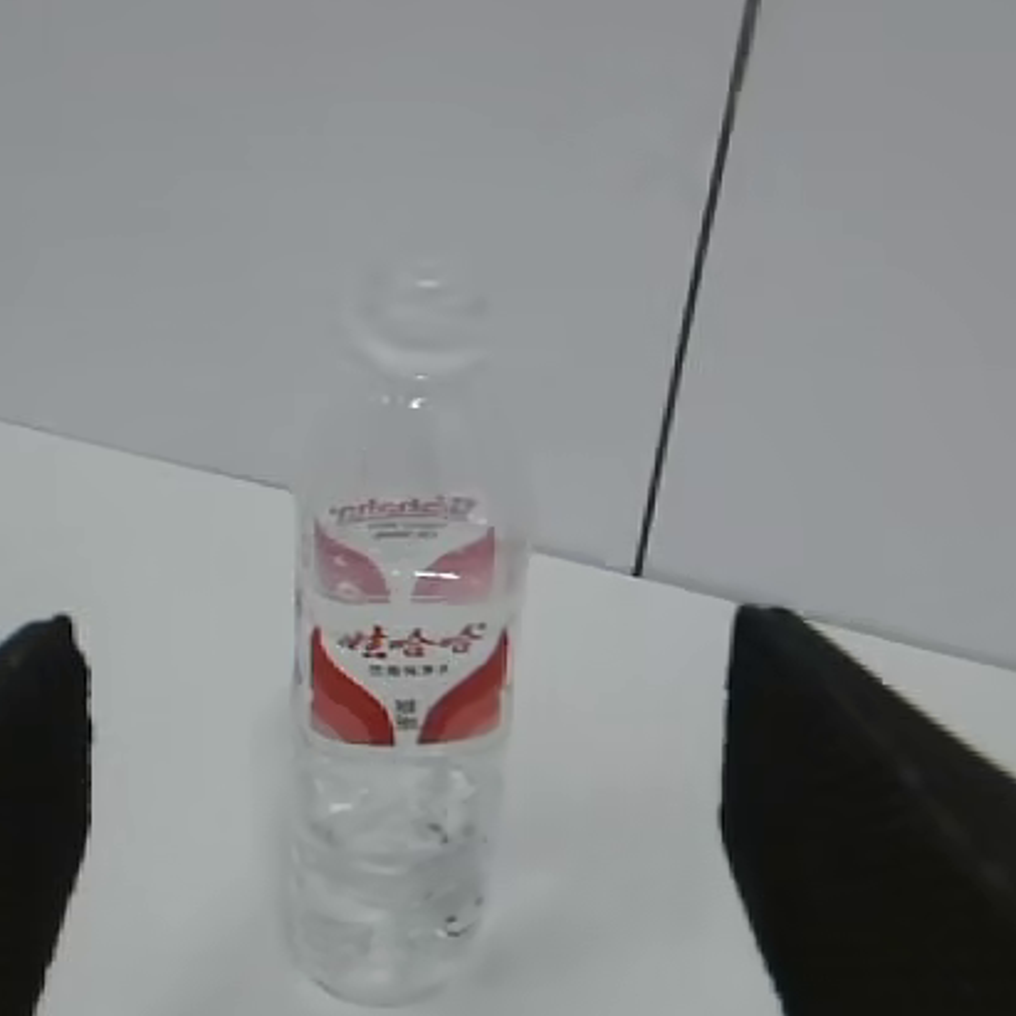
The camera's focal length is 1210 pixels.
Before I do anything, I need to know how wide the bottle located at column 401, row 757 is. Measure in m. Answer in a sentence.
The width across the bottle located at column 401, row 757 works out to 0.057 m.
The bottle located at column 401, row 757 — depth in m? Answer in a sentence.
Along the camera's viewing axis, the bottle located at column 401, row 757 is 0.316 m out.
